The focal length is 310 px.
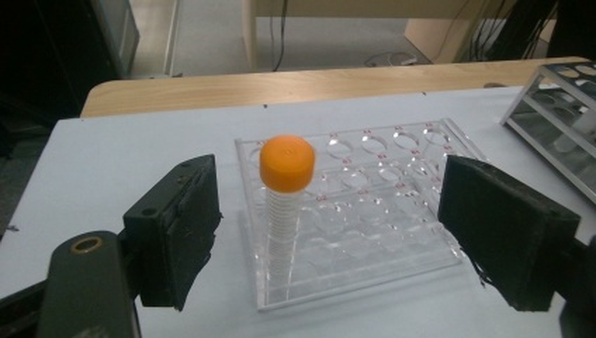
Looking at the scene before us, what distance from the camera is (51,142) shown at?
27.1 cm

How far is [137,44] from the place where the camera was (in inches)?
65.40

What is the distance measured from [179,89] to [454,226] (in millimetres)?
366

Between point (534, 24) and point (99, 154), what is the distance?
1576mm

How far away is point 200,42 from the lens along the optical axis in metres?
1.94

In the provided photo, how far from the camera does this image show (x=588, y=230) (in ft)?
0.83

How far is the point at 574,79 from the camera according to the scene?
0.28 m

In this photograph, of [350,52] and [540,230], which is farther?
[350,52]

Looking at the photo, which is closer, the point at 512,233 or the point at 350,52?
the point at 512,233

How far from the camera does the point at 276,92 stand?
392 mm

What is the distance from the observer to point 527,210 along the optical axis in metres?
0.07

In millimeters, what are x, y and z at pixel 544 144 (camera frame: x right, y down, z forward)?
(248, -25, 303)

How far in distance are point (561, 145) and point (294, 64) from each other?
163.8 cm

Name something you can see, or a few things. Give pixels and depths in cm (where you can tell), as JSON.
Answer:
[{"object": "clear plastic rack", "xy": [366, 211]}, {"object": "white counter", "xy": [125, 162], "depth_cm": 26.3}, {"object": "orange screw cap", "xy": [284, 190], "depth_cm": 11.4}]

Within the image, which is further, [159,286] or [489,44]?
[489,44]

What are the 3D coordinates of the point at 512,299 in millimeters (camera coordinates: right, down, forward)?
(51, 31, 72)

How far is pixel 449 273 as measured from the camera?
0.711 ft

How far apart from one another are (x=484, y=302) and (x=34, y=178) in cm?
35.0
